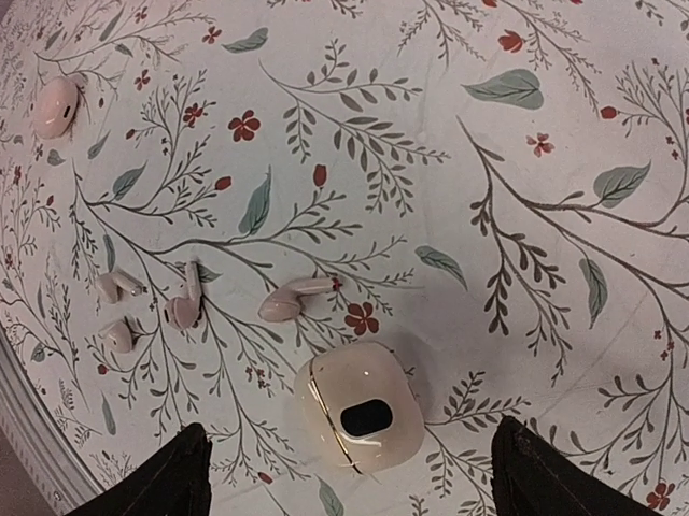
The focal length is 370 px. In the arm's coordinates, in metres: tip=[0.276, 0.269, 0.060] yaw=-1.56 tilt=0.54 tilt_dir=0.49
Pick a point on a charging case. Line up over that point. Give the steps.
Charging case: at (362, 413)
Going straight down, the gripper lands at: (372, 406)
Error right in the picture ~ -0.003 m
Error up in the picture ~ -0.003 m
Picture right, in the arm's axes = (cos(yaw), sin(yaw)) = (cos(-1.56), sin(-1.56)) = (0.011, -1.000)
Picture up, in the arm's axes = (-sin(yaw), cos(yaw)) = (1.000, 0.011)
Move = error right * picture right + error up * picture up = -0.003 * (0.011, -1.000) + (-0.003) * (1.000, 0.011) = (-0.003, 0.003) m
Target = tip + move = (0.276, 0.269) + (-0.003, 0.003) = (0.273, 0.272) m
Length of the move = sqrt((-0.003)**2 + 0.003**2) = 0.004 m
Already lined up (within 0.02 m)? 0.004 < 0.02, so yes
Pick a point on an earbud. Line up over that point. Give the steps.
Earbud: at (281, 306)
Going straight down, the gripper lands at: (372, 406)
Error right in the picture ~ -0.038 m
Error up in the picture ~ 0.034 m
Picture right, in the arm's axes = (cos(yaw), sin(yaw)) = (cos(-1.56), sin(-1.56)) = (0.011, -1.000)
Picture up, in the arm's axes = (-sin(yaw), cos(yaw)) = (1.000, 0.011)
Move = error right * picture right + error up * picture up = -0.038 * (0.011, -1.000) + 0.034 * (1.000, 0.011) = (0.034, 0.038) m
Target = tip + move = (0.276, 0.269) + (0.034, 0.038) = (0.310, 0.307) m
Length of the move = sqrt(0.034**2 + 0.038**2) = 0.051 m
Already lined up (within 0.02 m)? 0.051 >= 0.02, so no
